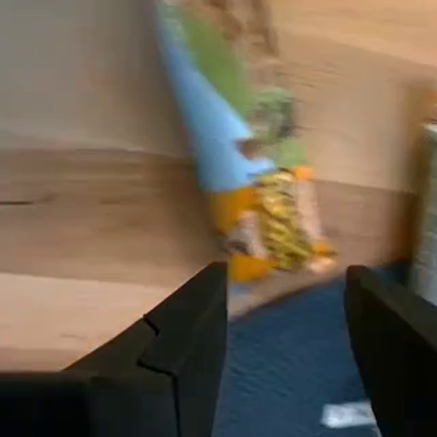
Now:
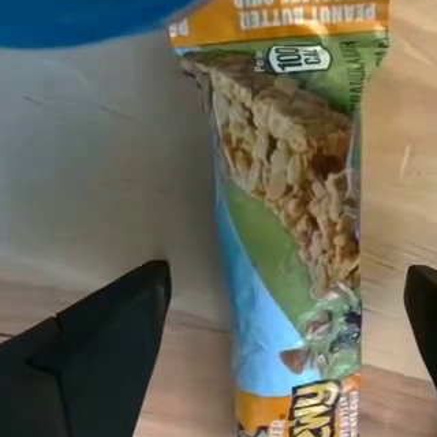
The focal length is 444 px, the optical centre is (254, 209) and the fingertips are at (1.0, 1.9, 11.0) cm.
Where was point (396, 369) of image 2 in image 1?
[336, 179]
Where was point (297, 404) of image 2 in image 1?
[260, 193]
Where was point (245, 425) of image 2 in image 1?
[220, 227]
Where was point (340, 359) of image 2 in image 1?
[287, 149]
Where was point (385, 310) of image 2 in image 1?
[315, 124]
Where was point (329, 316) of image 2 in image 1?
[267, 107]
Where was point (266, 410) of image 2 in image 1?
[235, 204]
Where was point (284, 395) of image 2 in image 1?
[245, 184]
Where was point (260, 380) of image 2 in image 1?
[220, 173]
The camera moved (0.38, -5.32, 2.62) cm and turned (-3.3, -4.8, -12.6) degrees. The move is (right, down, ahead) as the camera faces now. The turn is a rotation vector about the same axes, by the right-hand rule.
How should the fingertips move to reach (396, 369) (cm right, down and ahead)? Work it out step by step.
Match in image 1: (336, 179)
Lens distortion: small
With the camera's turn undone = (336, 179) rotated by (3.3, 4.8, 12.6) degrees = (383, 176)
Shift in y = 176 - 369 = -193 px
Pixels from centre = 176 - 209 = -33 px
Depth = (focal length · move down - pixels from centre · move ahead) / shift = (444 · (-5.32) - (-33) · 2.62) / (-193) = (-2362.08 - (-86.46)) / (-193) = -2275.62 / (-193) = 11.8 cm
Right of the camera = (x - centre x) · depth / focal length = (396 - 254) · 11.8 / 444 = 3.8 cm
Down from the camera = (y - centre y) · depth / focal length = (369 - 209) · 11.8 / 444 = 4.3 cm
From the fingertips = (right, down, depth) - fingertips = (3.8, 4.3, 11.8) - (1.0, 1.9, 11.0) = (2.8, 2.4, 0.8) cm
Between the fingers? no
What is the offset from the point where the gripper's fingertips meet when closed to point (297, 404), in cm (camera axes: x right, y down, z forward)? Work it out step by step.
Match in image 1: (260, 193)
Lens distortion: small
With the camera's turn undone = (260, 193) rotated by (3.3, 4.8, 12.6) degrees = (303, 173)
Shift in y = 173 - 404 = -231 px
Pixels from centre = 173 - 209 = -36 px
Depth = (focal length · move down - pixels from centre · move ahead) / shift = (444 · (-5.32) - (-36) · 2.62) / (-231) = (-2362.08 - (-94.32)) / (-231) = -2267.76 / (-231) = 9.8 cm
Right of the camera = (x - centre x) · depth / focal length = (297 - 254) · 9.8 / 444 = 0.9 cm
Down from the camera = (y - centre y) · depth / focal length = (404 - 209) · 9.8 / 444 = 4.3 cm
From the fingertips = (right, down, depth) - fingertips = (0.9, 4.3, 9.8) - (1.0, 1.9, 11.0) = (-0.1, 2.4, -1.2) cm
Between the fingers? no
